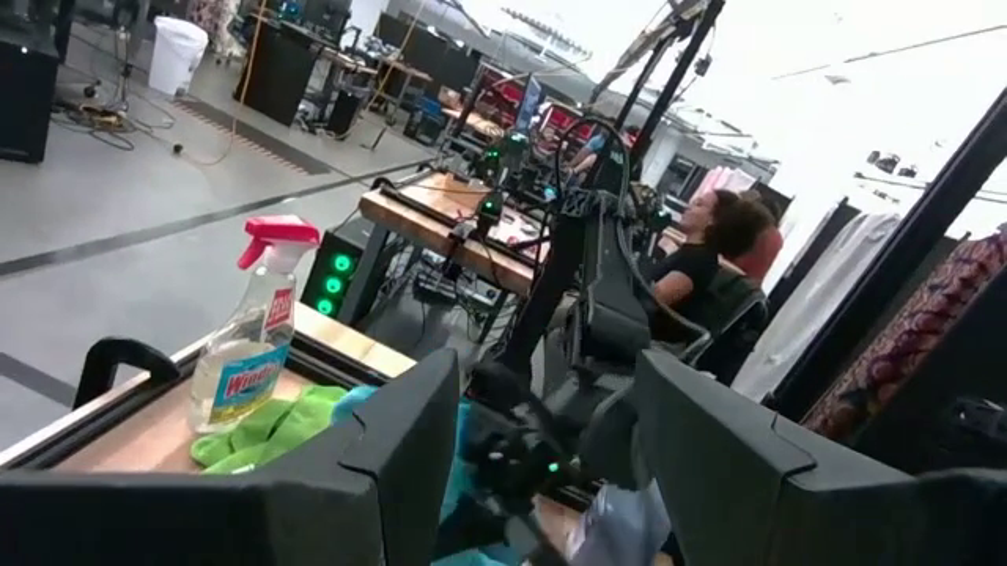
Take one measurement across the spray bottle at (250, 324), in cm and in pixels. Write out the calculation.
Physical span ≈ 7.1 cm
Edge pixels: (228, 317), (290, 339)
Span in the image = sqrt((290 - 228)^2 + (339 - 317)^2) = 66 px
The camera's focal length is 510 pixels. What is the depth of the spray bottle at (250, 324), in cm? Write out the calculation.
Depth = focal length * physical span / span in the image = 510 * 7.1 / 66 = 54.9 cm
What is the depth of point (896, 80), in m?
4.346
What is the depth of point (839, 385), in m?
2.766
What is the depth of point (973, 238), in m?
2.539
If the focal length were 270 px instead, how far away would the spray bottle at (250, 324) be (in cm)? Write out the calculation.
Depth = focal length * physical span / span in the image = 270 * 7.1 / 66 = 29.0 cm
